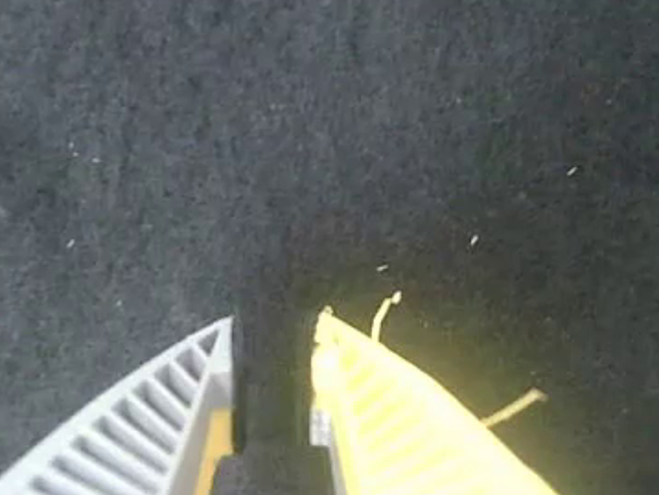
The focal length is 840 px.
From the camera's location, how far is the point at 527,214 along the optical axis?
0.462 feet

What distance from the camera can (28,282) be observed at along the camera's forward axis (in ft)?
0.45

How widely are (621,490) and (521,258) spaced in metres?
0.04

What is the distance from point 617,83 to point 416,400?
70 millimetres

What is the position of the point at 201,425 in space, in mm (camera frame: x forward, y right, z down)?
(109, -17, 23)

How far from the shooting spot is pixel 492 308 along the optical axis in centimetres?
14.1

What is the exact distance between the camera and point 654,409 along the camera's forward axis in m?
0.14

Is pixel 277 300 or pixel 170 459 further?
pixel 277 300

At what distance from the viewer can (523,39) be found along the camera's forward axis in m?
0.14

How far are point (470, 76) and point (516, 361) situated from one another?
0.05 meters

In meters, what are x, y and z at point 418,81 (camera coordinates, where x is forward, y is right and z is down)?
(0.139, 0.015, -0.028)

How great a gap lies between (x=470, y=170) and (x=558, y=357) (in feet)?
0.12

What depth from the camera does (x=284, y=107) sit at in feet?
0.45

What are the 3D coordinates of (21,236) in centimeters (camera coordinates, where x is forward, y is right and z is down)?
(13.5, -5.0, -0.2)

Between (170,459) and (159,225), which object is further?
(159,225)

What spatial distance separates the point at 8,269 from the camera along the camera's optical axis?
0.14 metres

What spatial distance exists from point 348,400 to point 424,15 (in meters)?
0.07

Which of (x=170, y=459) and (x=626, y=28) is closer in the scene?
(x=170, y=459)

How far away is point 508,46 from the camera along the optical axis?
0.457 ft

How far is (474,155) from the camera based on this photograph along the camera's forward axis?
0.459 feet
